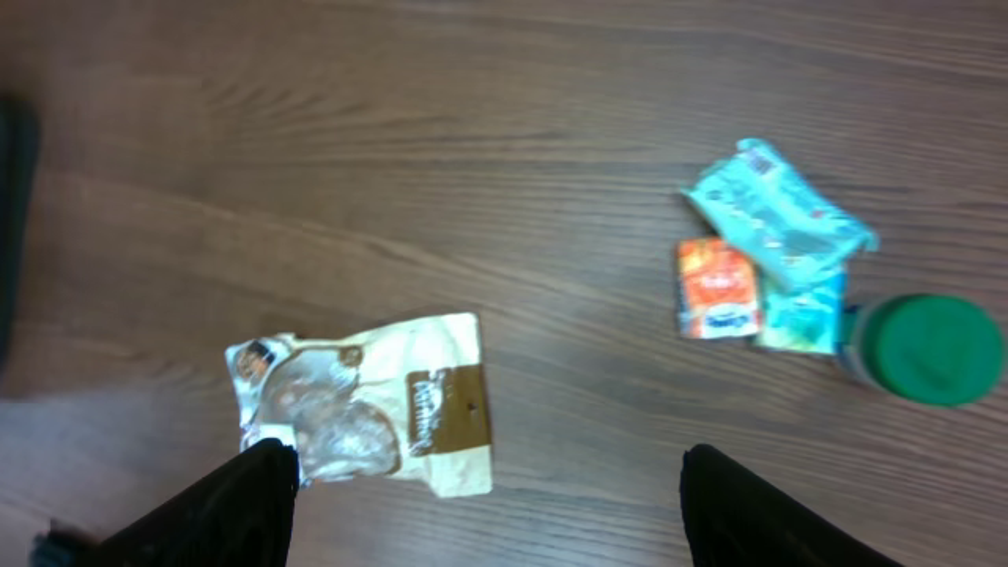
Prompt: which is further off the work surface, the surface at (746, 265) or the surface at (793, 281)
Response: surface at (793, 281)

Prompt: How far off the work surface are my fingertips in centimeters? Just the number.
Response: 33.6

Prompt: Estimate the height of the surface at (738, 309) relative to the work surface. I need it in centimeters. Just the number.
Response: 2.8

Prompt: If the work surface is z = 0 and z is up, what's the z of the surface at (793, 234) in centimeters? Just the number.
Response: 4.8

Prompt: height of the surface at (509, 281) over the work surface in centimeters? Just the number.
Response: 0.0

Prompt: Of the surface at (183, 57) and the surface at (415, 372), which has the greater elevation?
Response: surface at (415, 372)

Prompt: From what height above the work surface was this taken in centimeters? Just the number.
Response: 42.9

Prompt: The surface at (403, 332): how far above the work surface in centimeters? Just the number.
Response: 1.8

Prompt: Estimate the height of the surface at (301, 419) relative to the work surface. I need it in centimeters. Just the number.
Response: 3.1

